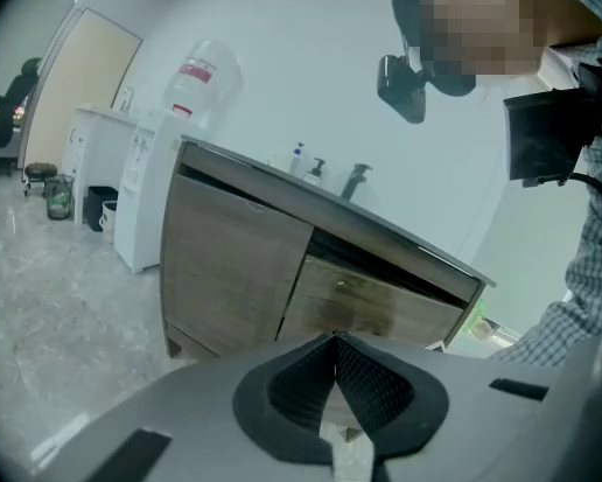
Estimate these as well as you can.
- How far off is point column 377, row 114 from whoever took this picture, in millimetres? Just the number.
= 649
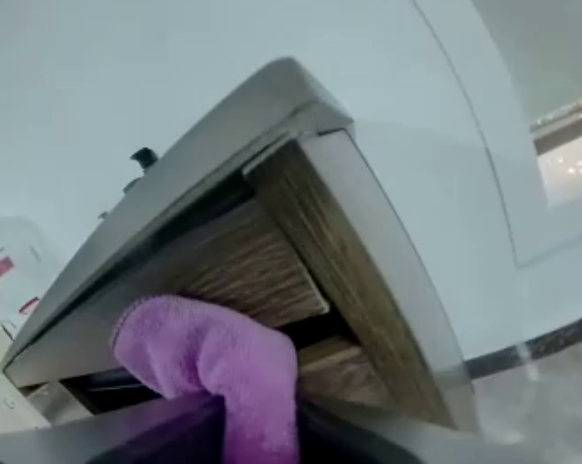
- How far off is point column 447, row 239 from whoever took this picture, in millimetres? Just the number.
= 520
